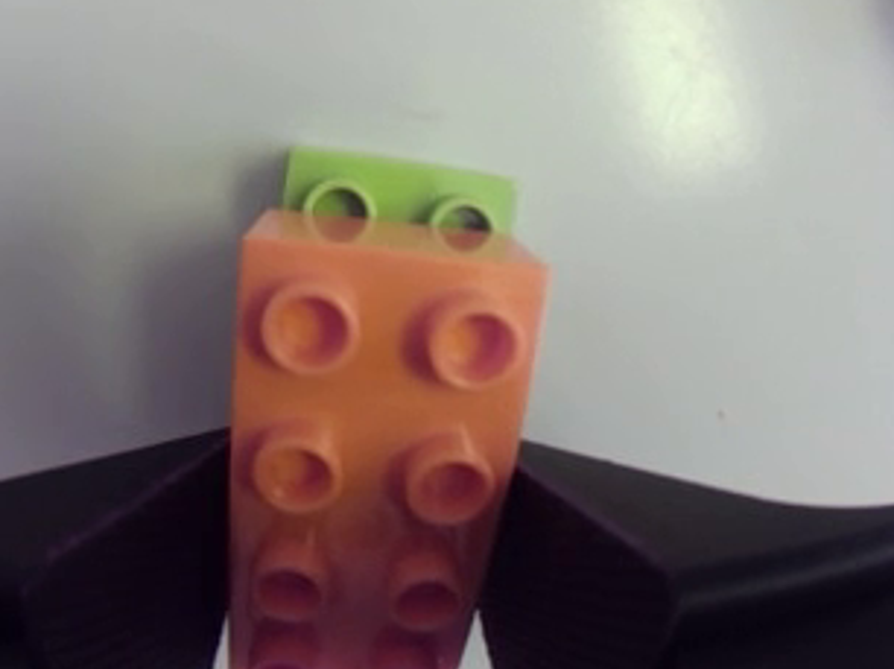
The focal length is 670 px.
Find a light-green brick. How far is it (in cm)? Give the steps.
Pixel: (395, 197)
Edge pixels: (284, 178), (516, 202)
Span in the image = sqrt((516 - 284)**2 + (202 - 178)**2) = 233 px
Physical span ~ 3.2 cm
Depth = focal length * physical span / span in the image = 670 * 3.2 / 233 = 9.2 cm
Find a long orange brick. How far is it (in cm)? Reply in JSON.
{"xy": [363, 460], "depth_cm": 7.2}
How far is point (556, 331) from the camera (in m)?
0.11
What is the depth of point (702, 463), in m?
0.12
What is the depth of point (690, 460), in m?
0.12
